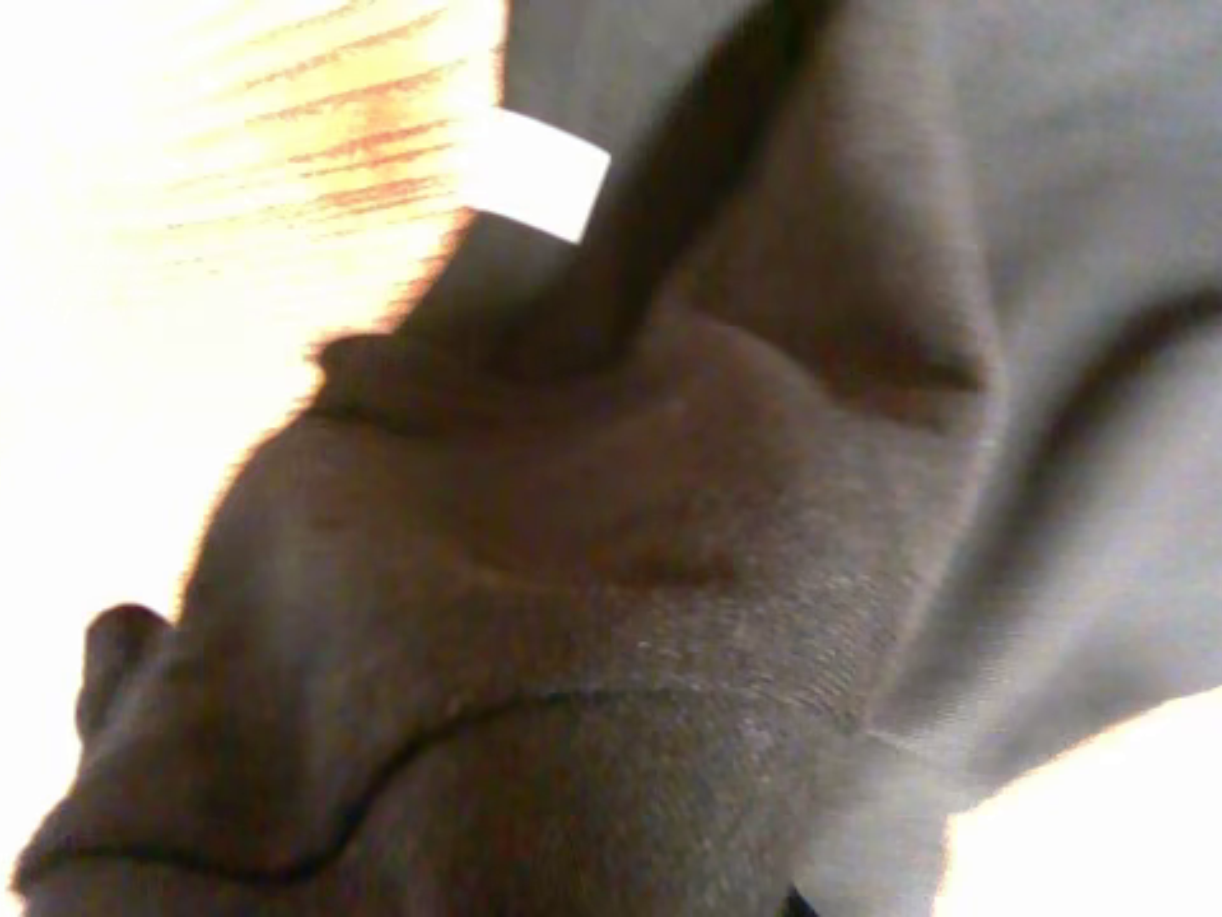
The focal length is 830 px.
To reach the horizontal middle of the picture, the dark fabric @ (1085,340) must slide left.
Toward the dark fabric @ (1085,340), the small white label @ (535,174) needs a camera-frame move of 17.8 centimeters to the right, 3.9 centimeters down and 4.8 centimeters forward.
